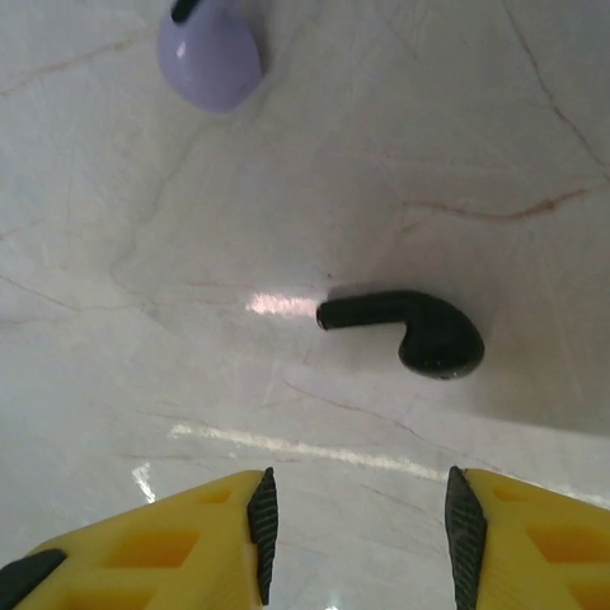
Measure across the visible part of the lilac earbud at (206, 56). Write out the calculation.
Physical size ≈ 1.6 cm
Edge pixels: (159, 56), (259, 56)
Size in pixels = 259 - 159 = 100 px
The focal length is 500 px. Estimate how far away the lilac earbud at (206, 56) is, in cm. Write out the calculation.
Depth = focal length * physical size / size in pixels = 500 * 1.6 / 100 = 8.0 cm
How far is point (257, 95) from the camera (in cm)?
8.7
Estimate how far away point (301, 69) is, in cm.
8.3
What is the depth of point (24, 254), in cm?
12.3
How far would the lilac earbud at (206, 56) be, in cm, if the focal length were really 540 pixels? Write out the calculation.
Depth = focal length * physical size / size in pixels = 540 * 1.6 / 100 = 8.6 cm
